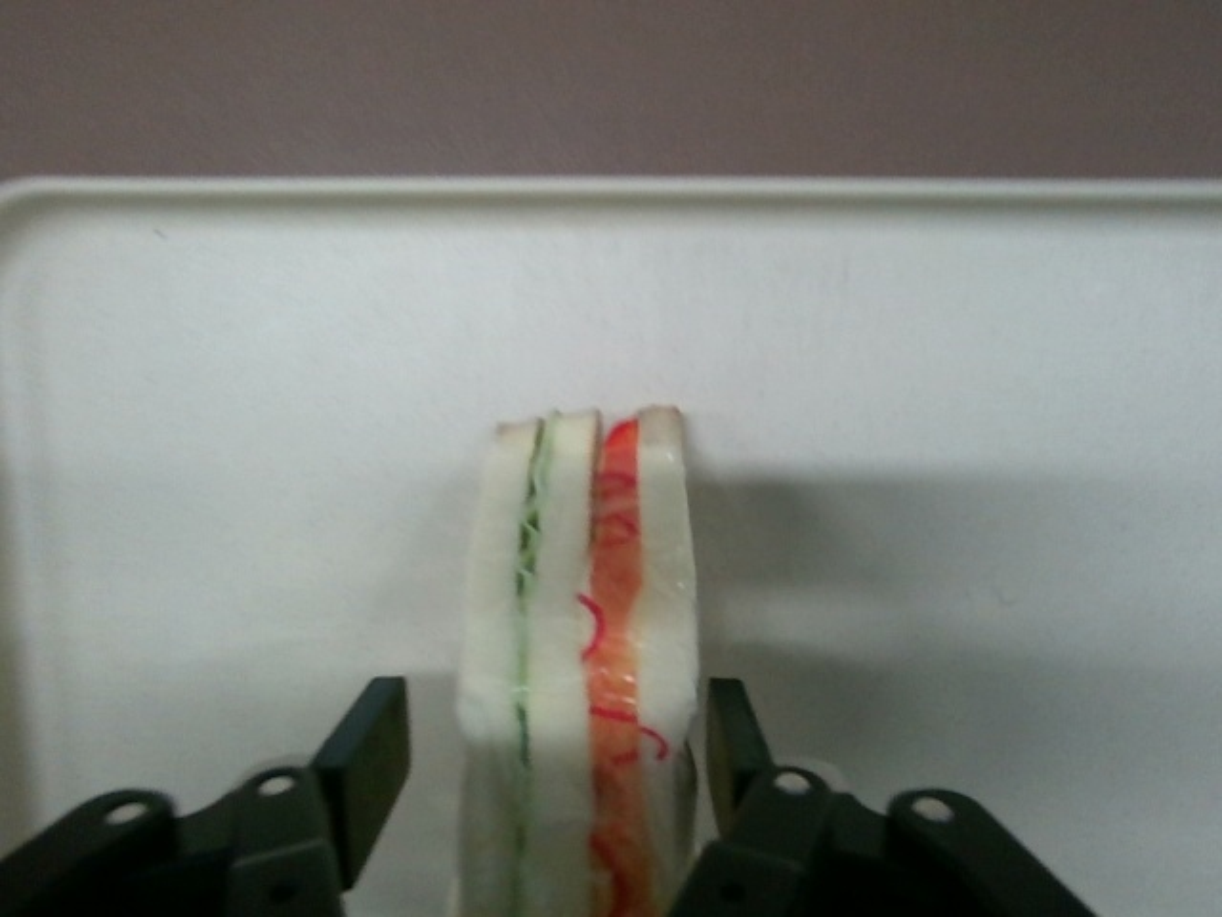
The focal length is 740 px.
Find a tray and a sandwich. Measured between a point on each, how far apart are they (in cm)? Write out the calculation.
Tray: pixel (231, 381), depth: about 19.7 cm
Sandwich: pixel (579, 652), depth: about 14.2 cm
Difference in the image plane: about 11.2 cm
Depth difference = 19.7 - 14.2 = 5.5 cm
Total distance = sqrt(difference in the image plane^2 + depth difference^2) = sqrt(11.2^2 + 5.5^2) = 12.5 cm
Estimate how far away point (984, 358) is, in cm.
19.4
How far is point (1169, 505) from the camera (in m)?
0.20
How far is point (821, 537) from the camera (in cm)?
20.0
